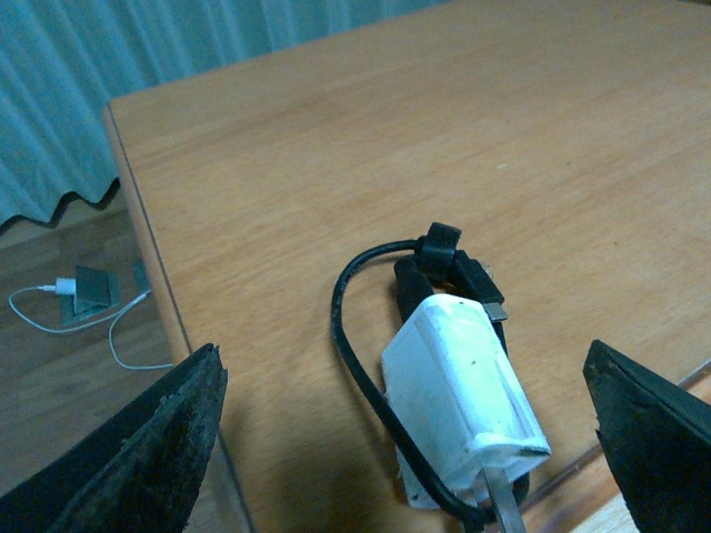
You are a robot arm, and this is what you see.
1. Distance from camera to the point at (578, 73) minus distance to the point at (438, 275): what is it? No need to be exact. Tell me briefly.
It's 155 millimetres farther away.
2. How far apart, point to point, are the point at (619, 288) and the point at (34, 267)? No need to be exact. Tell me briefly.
Estimated: 1342 millimetres.
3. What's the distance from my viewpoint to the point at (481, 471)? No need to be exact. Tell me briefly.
The depth is 111 millimetres.
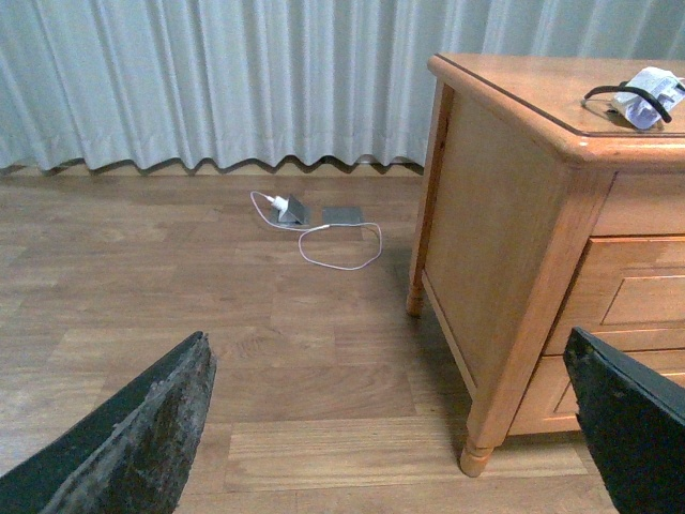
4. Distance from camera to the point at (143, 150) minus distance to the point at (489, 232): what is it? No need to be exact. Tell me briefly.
It's 1058 millimetres farther away.
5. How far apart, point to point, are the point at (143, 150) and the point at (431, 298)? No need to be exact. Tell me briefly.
Estimated: 1283 millimetres.
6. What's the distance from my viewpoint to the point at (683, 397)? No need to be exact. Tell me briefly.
The depth is 77 millimetres.
